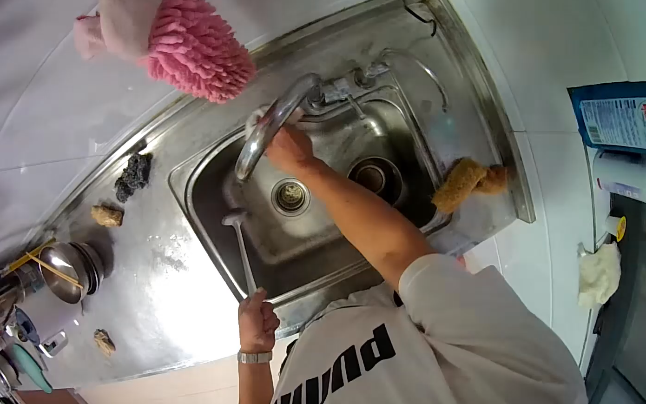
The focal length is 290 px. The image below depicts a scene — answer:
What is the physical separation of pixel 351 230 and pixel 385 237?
6.3cm

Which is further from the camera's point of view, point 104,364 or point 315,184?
point 104,364

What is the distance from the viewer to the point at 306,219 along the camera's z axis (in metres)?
0.815

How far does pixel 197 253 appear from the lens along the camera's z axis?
2.005 feet

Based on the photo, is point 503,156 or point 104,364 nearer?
point 503,156

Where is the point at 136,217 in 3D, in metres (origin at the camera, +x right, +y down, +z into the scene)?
(-0.453, 0.035, 0.591)

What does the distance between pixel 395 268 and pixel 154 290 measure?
0.612m

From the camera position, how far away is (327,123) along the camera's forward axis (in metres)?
0.759

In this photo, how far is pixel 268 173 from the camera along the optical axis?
2.593 ft

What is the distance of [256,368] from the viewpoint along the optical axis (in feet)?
1.389

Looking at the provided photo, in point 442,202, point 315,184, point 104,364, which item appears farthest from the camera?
point 104,364

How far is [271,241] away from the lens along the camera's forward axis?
0.816 metres

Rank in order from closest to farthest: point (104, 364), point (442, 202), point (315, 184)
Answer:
point (315, 184), point (442, 202), point (104, 364)

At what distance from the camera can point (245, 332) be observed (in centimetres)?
44.2

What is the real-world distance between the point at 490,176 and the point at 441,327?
45.2 cm

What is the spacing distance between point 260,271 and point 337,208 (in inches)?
19.28

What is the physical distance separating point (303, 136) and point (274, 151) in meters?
0.070

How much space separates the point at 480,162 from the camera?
0.584 meters

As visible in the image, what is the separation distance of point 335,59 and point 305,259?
0.549 m

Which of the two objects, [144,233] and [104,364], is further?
[104,364]

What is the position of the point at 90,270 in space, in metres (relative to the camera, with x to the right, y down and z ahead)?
(-0.597, 0.176, 0.542)

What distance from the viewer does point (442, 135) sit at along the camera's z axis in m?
0.572

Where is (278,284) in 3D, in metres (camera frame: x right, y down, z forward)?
(-0.131, 0.248, 0.830)
